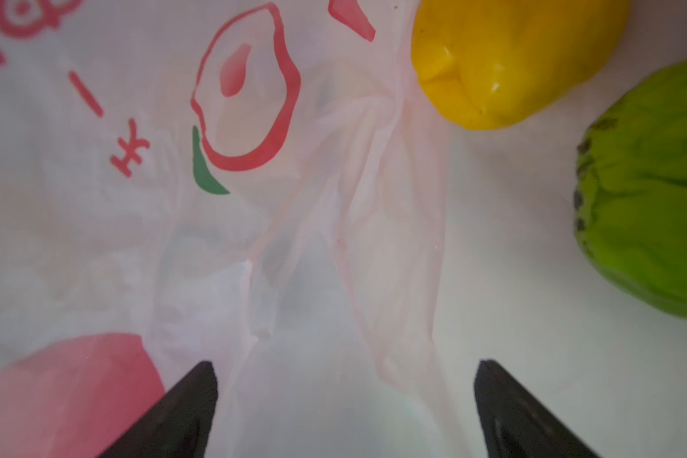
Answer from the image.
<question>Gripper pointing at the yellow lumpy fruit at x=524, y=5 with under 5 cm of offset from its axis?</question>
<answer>no</answer>
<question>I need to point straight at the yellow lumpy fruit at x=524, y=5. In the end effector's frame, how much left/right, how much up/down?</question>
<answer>Right: 0.070 m / up: 0.100 m.</answer>
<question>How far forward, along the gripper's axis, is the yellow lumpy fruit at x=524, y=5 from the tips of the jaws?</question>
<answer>Approx. 0.072 m.</answer>
